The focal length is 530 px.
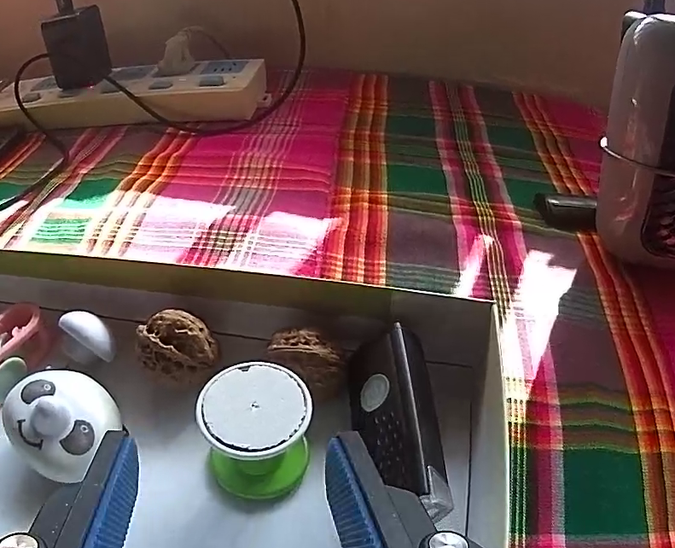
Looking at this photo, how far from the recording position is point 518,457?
176mm

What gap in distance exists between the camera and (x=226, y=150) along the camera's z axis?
1.095 feet

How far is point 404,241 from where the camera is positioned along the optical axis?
26.3 centimetres

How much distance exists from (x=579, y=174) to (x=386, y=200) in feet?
0.507

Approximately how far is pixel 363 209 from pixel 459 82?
0.793ft

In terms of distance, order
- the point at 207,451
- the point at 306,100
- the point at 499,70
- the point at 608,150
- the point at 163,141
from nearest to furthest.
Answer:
the point at 207,451 → the point at 608,150 → the point at 163,141 → the point at 306,100 → the point at 499,70

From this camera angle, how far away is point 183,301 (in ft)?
0.658

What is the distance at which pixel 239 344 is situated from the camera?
0.206 metres

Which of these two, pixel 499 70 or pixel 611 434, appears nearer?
pixel 611 434

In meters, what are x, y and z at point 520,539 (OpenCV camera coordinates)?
(0.065, 0.084, 0.151)

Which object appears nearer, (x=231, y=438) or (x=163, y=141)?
(x=231, y=438)

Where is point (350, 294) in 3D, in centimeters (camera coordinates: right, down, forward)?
(0.5, 0.7, 18.7)

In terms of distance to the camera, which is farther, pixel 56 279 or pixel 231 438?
pixel 56 279

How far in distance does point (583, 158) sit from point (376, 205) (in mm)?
185

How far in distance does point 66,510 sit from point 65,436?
0.274 ft

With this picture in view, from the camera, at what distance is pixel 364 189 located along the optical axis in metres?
0.305

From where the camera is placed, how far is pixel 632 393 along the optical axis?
19.7 centimetres

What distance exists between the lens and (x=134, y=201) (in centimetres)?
28.1

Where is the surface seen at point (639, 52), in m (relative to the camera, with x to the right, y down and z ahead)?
(0.147, -0.103, 0.202)

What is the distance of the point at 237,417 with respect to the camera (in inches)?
5.72

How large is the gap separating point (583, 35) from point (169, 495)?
1.556 feet

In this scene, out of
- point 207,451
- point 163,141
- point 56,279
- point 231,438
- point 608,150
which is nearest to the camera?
point 231,438

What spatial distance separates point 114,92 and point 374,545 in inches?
15.35
